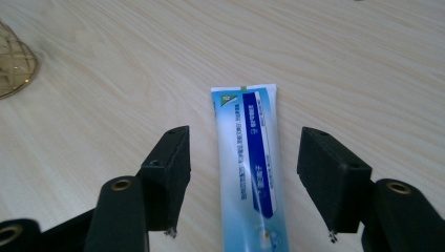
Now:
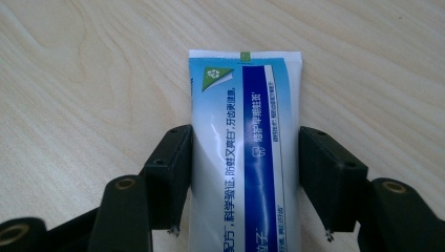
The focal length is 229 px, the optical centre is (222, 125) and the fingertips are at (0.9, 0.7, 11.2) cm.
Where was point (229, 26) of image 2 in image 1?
[232, 74]
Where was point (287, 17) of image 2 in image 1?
[266, 66]
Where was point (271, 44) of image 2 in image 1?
[258, 81]
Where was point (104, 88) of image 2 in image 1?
[162, 113]
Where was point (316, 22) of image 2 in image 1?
[284, 67]
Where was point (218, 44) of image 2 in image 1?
[227, 84]
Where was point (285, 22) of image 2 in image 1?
[266, 69]
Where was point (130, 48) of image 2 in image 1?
[176, 91]
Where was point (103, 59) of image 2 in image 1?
[160, 97]
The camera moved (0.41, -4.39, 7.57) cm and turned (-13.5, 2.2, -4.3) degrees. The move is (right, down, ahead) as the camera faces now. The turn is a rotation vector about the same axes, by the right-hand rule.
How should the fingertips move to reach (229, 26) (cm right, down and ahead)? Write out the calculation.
Same point in image 1: (232, 74)
Lens distortion: small
Without the rotation = (232, 74) rotated by (13.5, -2.2, 4.3) degrees = (230, 14)
Shift in y = 14 - 26 = -12 px
Pixels from centre = 14 - 125 = -111 px
Depth = (focal length × move down - pixels from centre × move ahead) / shift = (229 × (-4.39) - (-111) × 7.57) / (-12) = (-1005.31 - (-840.27)) / (-12) = -165.04 / (-12) = 13.8 cm
Right of the camera = (x - centre x) × depth / focal length = (229 - 222) × 13.8 / 229 = 0.4 cm
Down from the camera = (y - centre y) × depth / focal length = (26 - 125) × 13.8 / 229 = -6.0 cm
From the fingertips = (right, down, depth) - fingertips = (0.4, -6.0, 13.8) - (0.9, 0.7, 11.2) = (-0.5, -6.7, 2.6) cm
Is that point where the fingertips would close? no
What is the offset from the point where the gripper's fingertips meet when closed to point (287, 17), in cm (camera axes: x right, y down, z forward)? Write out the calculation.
Same point in image 1: (266, 66)
Lens distortion: small, but the parallax is too slight for a reliable depth
Depth ≈ 13.4 cm
Right of the camera = (x - centre x) × depth / focal length = (287 - 222) × 13.4 / 229 = 3.8 cm
Down from the camera = (y - centre y) × depth / focal length = (17 - 125) × 13.4 / 229 = -6.3 cm
From the fingertips = (right, down, depth) - fingertips = (3.8, -6.3, 13.4) - (0.9, 0.7, 11.2) = (2.9, -7.0, 2.2) cm
Is that point where the fingertips would close? no
